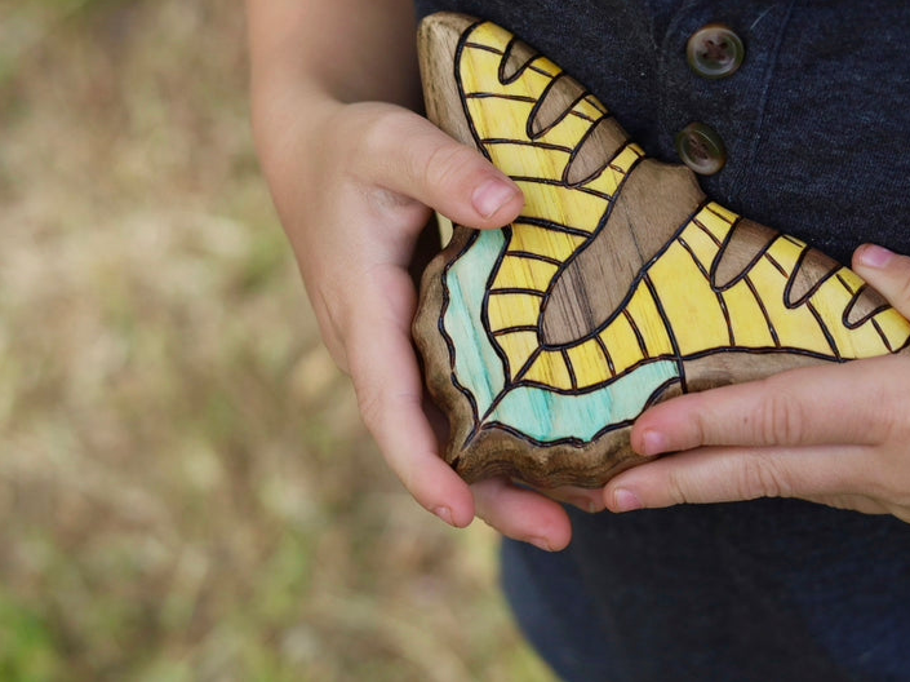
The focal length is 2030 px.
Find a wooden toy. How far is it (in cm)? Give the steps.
Position in the image: (599, 277)
Opposite edges: (426, 100), (762, 376)
Apparent size = sqrt((762 - 426)**2 + (376 - 100)**2) = 435 px
Physical size ~ 9.8 cm
Distance = focal length * physical size / apparent size = 2030 * 9.8 / 435 = 45.7 cm
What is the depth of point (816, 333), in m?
0.46
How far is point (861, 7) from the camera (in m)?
0.45
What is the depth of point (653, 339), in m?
0.45
